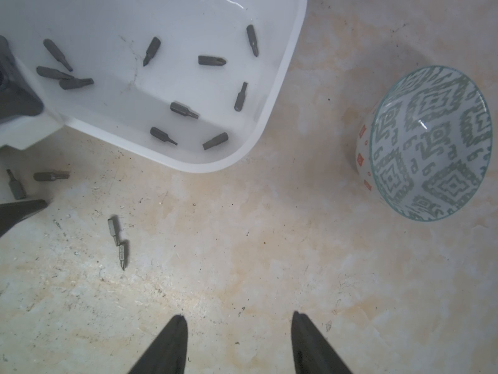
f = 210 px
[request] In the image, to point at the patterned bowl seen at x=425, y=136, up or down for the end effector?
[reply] up
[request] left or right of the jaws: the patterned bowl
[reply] right
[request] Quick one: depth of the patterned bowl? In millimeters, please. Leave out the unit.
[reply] 216
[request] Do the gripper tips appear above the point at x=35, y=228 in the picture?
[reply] no
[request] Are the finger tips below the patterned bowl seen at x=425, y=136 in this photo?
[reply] yes
